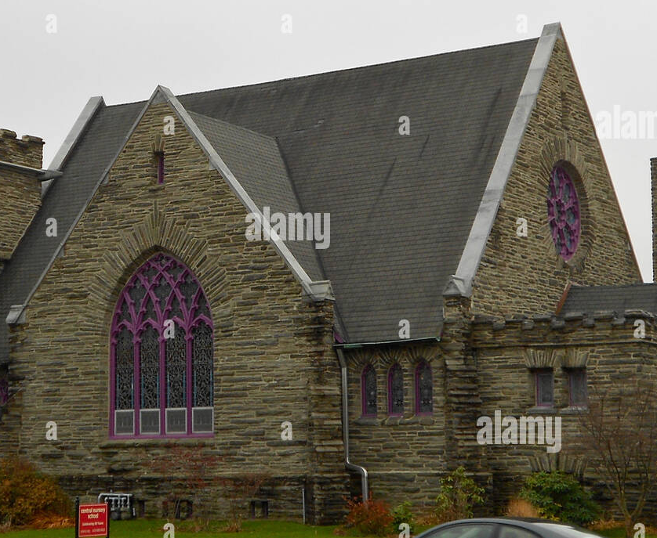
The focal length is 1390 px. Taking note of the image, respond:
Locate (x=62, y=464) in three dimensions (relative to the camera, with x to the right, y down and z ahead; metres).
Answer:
(-7.44, 5.48, 38.59)

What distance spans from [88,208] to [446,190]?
32.8ft

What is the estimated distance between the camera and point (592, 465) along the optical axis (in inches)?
1306

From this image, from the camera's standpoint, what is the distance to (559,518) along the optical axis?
3228cm

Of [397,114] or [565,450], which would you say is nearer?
[565,450]

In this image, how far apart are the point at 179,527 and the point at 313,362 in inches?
217

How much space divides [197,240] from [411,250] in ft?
18.8

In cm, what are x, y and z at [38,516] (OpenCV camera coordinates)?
(-768, 657, 3659)

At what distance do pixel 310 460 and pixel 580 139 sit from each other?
1398 centimetres

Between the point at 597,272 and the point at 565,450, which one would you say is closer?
the point at 565,450

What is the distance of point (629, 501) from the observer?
109ft

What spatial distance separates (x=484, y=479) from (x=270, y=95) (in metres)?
16.7

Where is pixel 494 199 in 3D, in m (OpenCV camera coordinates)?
(4.37, -1.84, 36.70)

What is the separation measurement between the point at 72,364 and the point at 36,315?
1.90 m

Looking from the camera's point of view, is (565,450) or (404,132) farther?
(404,132)

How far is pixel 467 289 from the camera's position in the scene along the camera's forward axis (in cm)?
3484

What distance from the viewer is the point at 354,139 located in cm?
4159

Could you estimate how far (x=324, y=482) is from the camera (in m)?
34.3

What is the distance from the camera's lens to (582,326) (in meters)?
33.7

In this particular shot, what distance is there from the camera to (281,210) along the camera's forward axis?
38661mm

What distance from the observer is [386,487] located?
35011 mm
